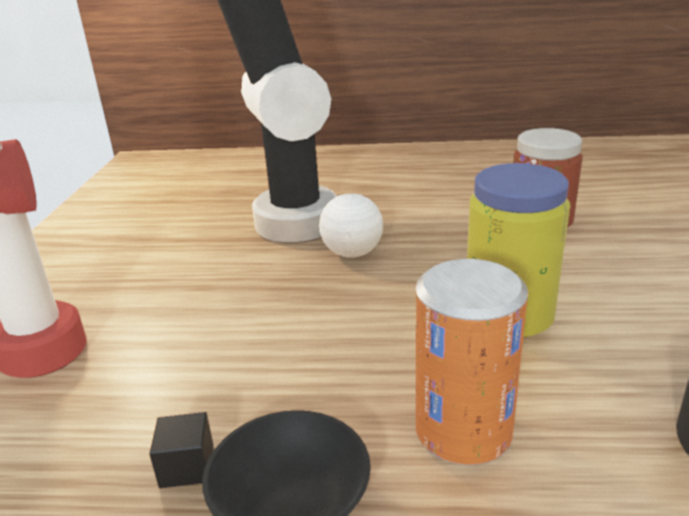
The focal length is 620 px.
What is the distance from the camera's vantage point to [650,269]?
2.002ft

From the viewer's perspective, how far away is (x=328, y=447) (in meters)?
0.410

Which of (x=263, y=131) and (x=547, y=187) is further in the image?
(x=263, y=131)

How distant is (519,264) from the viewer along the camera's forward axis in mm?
483

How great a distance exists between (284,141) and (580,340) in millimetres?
352

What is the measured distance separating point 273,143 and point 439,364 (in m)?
0.370

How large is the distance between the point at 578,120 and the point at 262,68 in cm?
54.9

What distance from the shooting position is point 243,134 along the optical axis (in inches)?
39.06

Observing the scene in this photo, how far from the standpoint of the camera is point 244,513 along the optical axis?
377 mm

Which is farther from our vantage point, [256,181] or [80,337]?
[256,181]

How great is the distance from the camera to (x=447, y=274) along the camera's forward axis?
0.384m

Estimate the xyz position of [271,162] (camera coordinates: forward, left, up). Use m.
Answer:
(0.677, 0.079, 0.103)

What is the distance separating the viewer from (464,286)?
1.216 feet

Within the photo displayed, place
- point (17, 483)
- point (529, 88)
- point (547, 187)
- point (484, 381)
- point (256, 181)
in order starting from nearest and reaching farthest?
point (484, 381) → point (17, 483) → point (547, 187) → point (256, 181) → point (529, 88)

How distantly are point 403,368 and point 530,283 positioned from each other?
0.396 feet

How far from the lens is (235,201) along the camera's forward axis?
812 mm

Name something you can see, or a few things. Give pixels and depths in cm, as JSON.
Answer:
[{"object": "bowl", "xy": [287, 468], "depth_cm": 40.8}, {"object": "ball", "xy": [351, 225], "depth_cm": 62.1}, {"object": "jar", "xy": [522, 231], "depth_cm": 46.9}, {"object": "cube", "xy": [181, 449], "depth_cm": 38.9}]

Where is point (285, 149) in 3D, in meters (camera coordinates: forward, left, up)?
(0.664, 0.062, 0.115)
